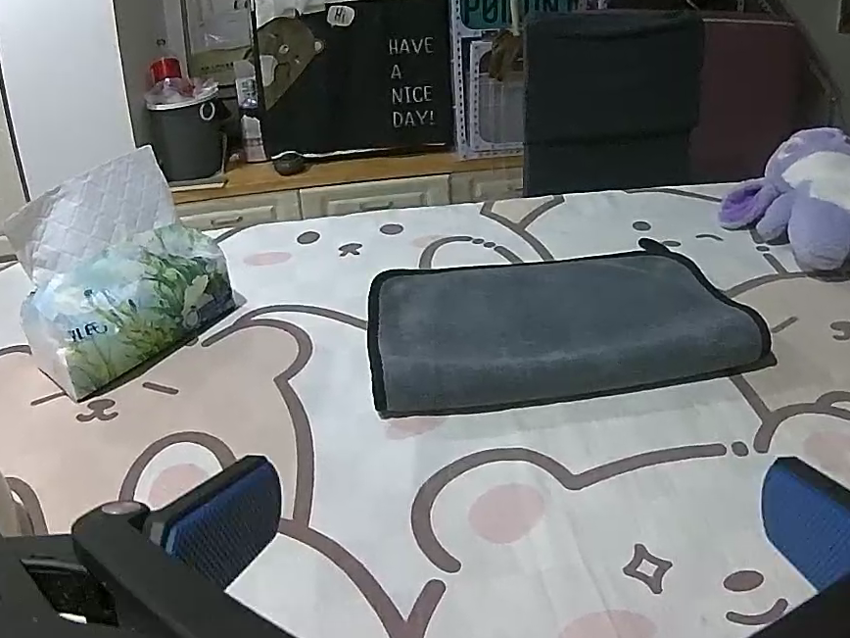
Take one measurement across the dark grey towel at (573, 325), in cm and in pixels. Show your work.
Real size ~ 30.8 cm
Endpoints: (367, 342), (756, 311)
Size in pixels = sqrt((756 - 367)**2 + (342 - 311)**2) = 390 px
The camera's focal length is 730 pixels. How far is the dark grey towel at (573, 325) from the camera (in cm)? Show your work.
Depth = focal length * real size / size in pixels = 730 * 30.8 / 390 = 57.7 cm
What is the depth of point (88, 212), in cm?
51.3
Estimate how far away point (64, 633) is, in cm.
5.9
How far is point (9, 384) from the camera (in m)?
0.524
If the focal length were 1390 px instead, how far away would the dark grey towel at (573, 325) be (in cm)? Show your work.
Depth = focal length * real size / size in pixels = 1390 * 30.8 / 390 = 109.8 cm
